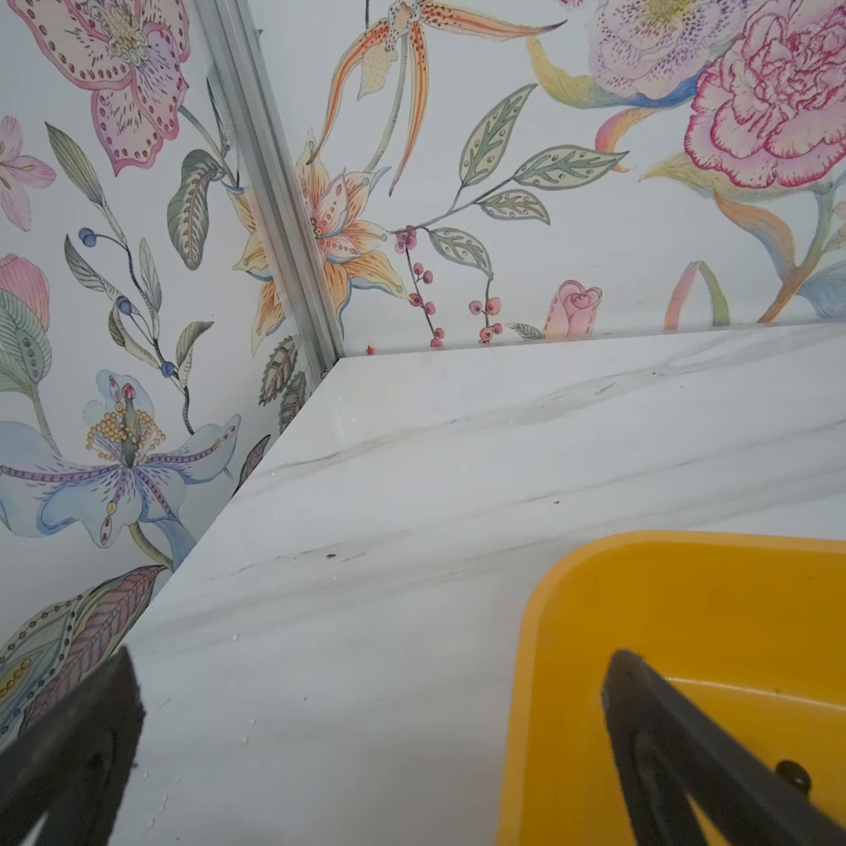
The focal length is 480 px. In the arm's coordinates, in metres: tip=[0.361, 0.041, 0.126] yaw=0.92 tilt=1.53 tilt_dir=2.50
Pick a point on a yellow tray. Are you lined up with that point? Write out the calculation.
Yellow tray: pixel (801, 622)
Going straight down, the gripper lands: below the picture
Offset right in the picture ≈ 0.133 m
Offset up in the picture ≈ 0.048 m
Picture right, in the arm's axes = (cos(yaw), sin(yaw)) = (cos(0.92), sin(0.92)) = (0.606, 0.796)
Picture up, in the arm's axes = (-sin(yaw), cos(yaw)) = (-0.796, 0.606)
Move = offset right * picture right + offset up * picture up = 0.133 * (0.606, 0.796) + 0.048 * (-0.796, 0.606) = (0.042, 0.135) m
Goal = tip + move = (0.361, 0.041) + (0.042, 0.135) = (0.403, 0.176) m
Length of the move = sqrt(0.042^2 + 0.135^2) = 0.141 m
Lined up (within 0.02 m)? 0.141 >= 0.02, so no
